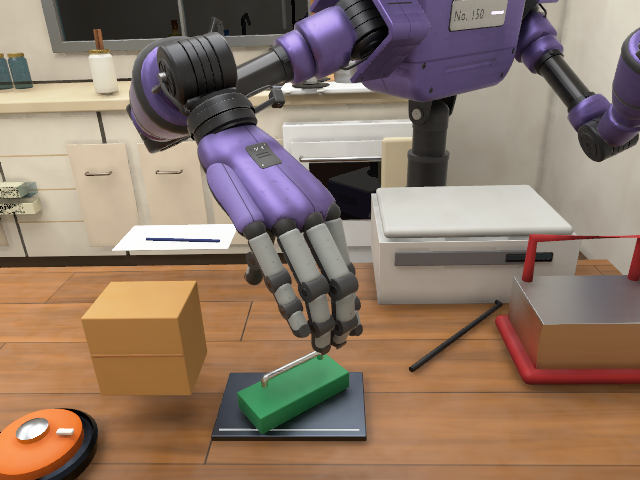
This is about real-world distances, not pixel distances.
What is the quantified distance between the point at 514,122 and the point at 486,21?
207.4 cm

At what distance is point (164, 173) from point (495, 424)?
7.103 feet

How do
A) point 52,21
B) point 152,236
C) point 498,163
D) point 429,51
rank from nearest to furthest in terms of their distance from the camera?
point 429,51 < point 152,236 < point 52,21 < point 498,163

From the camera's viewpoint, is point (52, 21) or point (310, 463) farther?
point (52, 21)

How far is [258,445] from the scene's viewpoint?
728mm

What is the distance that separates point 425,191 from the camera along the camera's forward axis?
118.8cm

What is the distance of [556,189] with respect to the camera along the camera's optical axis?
125.45 inches

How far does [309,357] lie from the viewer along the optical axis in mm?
785

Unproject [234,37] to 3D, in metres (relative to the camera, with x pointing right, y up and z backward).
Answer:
(-0.497, 1.177, -3.019)

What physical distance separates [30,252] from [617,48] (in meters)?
3.175

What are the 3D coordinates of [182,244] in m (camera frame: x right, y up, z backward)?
(-0.356, -0.012, -1.344)

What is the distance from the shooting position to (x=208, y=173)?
63.8cm

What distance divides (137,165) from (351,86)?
114.0 centimetres

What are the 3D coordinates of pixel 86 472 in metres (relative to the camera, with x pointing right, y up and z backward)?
(-0.313, -0.311, -0.696)

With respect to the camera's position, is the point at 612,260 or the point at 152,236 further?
the point at 612,260

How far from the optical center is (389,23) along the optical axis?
107.8 centimetres

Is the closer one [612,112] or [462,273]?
[462,273]

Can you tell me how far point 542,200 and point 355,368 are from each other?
0.566 m

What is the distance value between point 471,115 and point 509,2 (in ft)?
6.261

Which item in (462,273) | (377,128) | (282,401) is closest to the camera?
(282,401)

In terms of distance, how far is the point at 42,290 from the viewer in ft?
3.789

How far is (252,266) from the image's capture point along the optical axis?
77.6cm

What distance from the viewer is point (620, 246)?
2.459 metres
